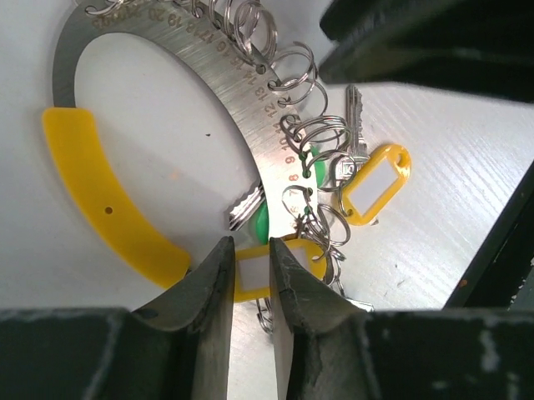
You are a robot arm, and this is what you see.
> What's the biggest dimension of the yellow-tagged key at <379, 181> (inches)?
1.7 in
> What's the spatial distance between the yellow-tagged key at <379, 181> and the yellow tag at <251, 257> (inches)?
3.0 in
